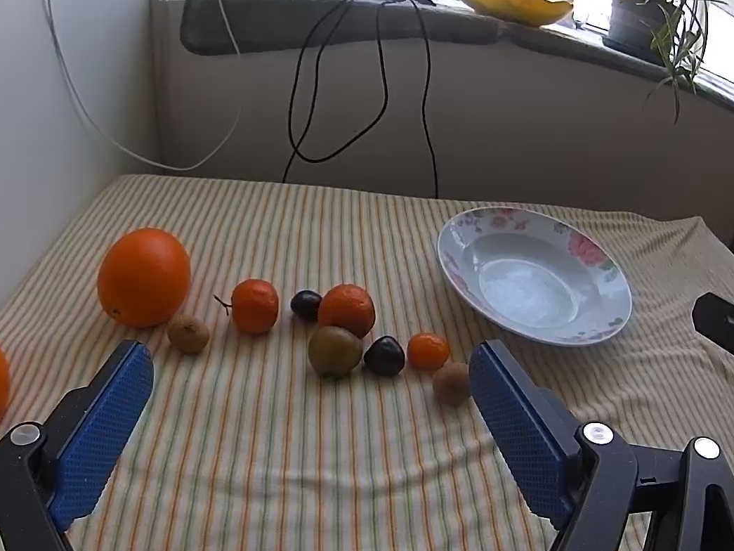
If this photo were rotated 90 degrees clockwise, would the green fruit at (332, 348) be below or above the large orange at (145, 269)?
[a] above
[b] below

b

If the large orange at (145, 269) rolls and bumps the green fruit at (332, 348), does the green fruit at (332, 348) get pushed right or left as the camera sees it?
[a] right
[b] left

a

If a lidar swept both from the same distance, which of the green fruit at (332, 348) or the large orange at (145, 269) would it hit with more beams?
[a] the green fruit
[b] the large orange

b

